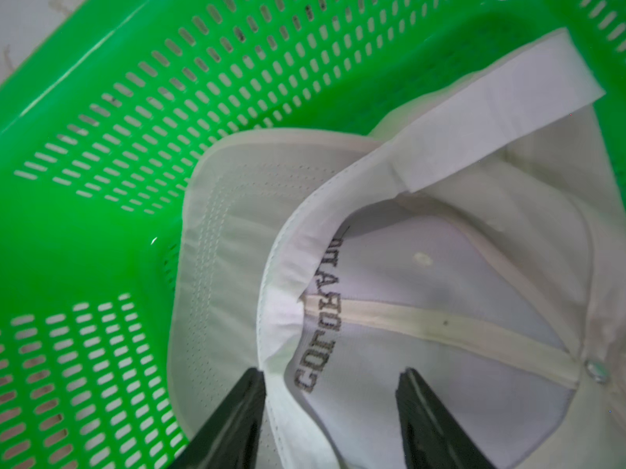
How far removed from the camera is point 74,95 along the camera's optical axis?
0.116 m

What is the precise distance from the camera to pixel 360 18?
0.133m

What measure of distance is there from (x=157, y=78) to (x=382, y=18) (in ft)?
0.380

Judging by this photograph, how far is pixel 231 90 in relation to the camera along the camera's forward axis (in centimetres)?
14.1

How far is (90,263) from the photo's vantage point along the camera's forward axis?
16.9cm

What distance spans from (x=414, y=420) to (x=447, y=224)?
8.0cm

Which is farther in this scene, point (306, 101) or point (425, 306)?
point (306, 101)

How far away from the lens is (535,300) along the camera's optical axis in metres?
0.100

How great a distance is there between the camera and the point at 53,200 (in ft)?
0.482

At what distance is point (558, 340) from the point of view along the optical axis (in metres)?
0.094

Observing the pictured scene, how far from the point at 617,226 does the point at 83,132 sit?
9.31 inches

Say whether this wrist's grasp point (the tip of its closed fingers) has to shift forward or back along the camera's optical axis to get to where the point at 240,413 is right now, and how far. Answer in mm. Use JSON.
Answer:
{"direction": "back", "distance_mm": 18}

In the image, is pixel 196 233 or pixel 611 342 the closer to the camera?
pixel 611 342

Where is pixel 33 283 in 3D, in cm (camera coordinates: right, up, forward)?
(-14.8, -2.4, 14.8)

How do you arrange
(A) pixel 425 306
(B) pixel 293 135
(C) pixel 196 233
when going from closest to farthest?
1. (A) pixel 425 306
2. (B) pixel 293 135
3. (C) pixel 196 233

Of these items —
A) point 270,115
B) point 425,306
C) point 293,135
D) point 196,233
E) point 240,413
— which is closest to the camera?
point 240,413

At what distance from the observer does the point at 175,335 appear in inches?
7.35

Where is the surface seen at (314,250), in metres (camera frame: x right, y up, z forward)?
(0.001, -0.008, 0.143)

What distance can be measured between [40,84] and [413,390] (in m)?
0.174

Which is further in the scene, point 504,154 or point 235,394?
point 504,154

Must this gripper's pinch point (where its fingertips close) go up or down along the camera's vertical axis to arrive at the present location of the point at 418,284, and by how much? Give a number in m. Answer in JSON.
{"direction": "up", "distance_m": 0.030}

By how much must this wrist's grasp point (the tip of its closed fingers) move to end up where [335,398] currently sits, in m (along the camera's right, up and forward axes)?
(0.006, -0.024, 0.032)

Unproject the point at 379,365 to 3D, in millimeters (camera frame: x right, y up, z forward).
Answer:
(30, -55, 118)

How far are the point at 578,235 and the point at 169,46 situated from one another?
0.185 metres

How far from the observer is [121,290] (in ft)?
0.591

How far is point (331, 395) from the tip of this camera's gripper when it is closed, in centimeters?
4.1

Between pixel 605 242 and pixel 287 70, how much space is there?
16.1 centimetres
